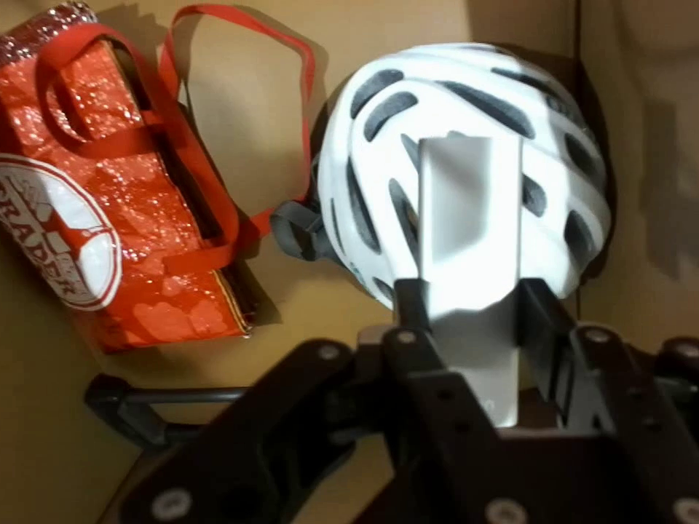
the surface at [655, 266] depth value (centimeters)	32.9
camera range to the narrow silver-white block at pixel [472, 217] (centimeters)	15.2
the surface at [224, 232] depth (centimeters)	47.5
